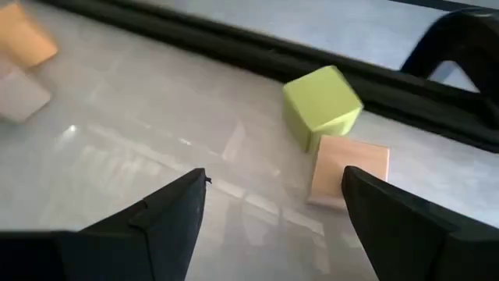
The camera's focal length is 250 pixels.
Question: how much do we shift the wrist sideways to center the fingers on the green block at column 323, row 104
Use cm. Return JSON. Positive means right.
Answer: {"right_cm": 2.5}

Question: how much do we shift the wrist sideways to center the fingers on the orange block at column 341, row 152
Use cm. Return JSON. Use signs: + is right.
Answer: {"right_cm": 3.3}

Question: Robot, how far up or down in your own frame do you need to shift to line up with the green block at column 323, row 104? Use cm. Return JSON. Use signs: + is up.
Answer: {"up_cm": 2.9}

